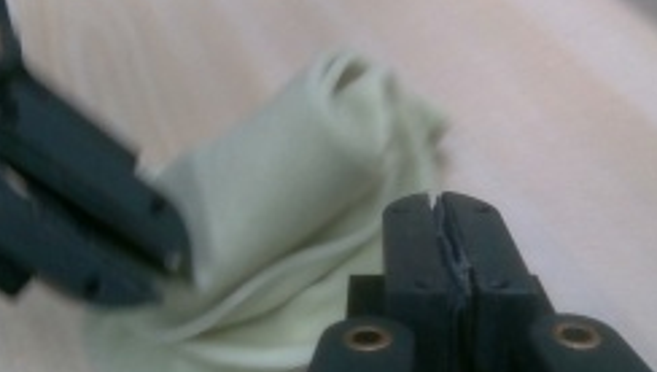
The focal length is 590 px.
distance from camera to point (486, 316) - 68 mm.
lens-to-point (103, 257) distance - 102 mm.
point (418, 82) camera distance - 173 mm.
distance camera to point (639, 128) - 148 mm.
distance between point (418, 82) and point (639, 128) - 63 mm.
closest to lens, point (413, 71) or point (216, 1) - Point (413, 71).
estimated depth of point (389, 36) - 187 mm.
